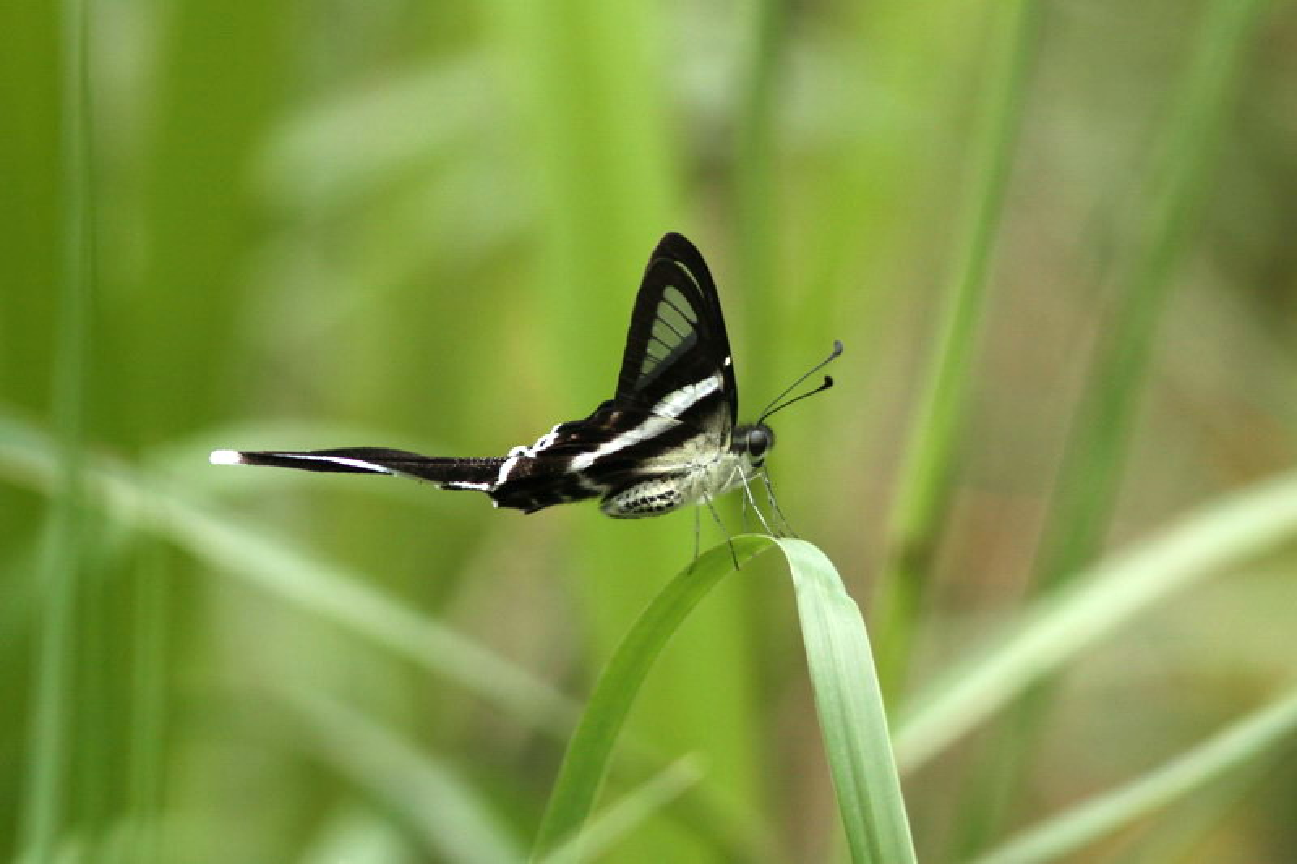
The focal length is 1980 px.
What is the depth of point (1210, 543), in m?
0.18
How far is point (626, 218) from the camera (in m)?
0.19
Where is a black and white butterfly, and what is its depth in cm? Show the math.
Location: (624, 433)
Opposite edges: (216, 462), (838, 350)
Apparent size = sqrt((838 - 216)**2 + (462 - 350)**2) = 632 px
Real size ~ 5.1 cm
Distance from the camera = focal length * real size / apparent size = 1980 * 5.1 / 632 = 16.0 cm
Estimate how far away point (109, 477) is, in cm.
16.5
